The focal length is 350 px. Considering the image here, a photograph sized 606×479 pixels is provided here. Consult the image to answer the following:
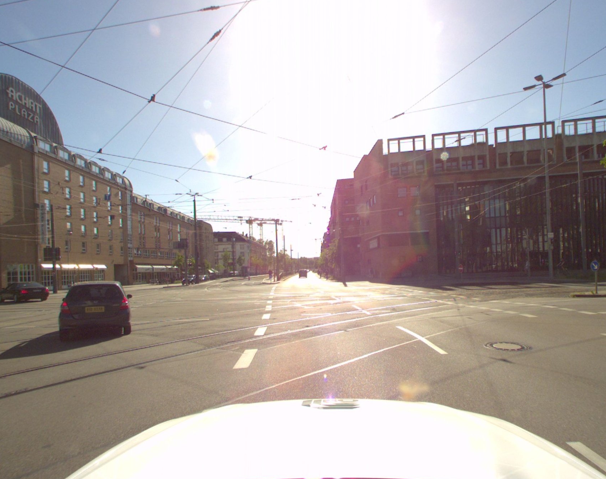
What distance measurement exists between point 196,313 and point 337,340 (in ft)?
29.1

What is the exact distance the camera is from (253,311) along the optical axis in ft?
46.2

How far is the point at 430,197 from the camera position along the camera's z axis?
49029mm

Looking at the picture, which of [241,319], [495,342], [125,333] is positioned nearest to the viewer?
[495,342]

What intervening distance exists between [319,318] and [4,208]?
172 feet

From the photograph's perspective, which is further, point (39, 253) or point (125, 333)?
point (39, 253)

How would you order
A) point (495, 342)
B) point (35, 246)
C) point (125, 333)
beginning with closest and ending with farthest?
point (495, 342) < point (125, 333) < point (35, 246)

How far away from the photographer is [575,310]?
941cm

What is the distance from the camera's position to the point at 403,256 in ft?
162

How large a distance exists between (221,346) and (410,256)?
4495 cm

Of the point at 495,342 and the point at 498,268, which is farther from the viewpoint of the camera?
the point at 498,268

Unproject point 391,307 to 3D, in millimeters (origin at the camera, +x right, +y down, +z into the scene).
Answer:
(3517, 2624, 13290)

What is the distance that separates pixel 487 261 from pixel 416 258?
9138 millimetres

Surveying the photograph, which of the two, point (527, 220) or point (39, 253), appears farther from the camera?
point (39, 253)

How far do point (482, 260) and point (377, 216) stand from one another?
16008 millimetres

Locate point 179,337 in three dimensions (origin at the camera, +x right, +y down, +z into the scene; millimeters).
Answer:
(-3110, 2478, 8881)

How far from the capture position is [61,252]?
55652 mm

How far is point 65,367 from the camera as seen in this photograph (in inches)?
258

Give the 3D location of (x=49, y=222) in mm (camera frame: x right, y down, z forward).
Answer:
(-33282, -1996, 48637)

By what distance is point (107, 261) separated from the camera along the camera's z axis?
6736 cm

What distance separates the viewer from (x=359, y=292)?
2180 cm

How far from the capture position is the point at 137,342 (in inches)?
342

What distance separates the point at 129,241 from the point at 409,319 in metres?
76.7
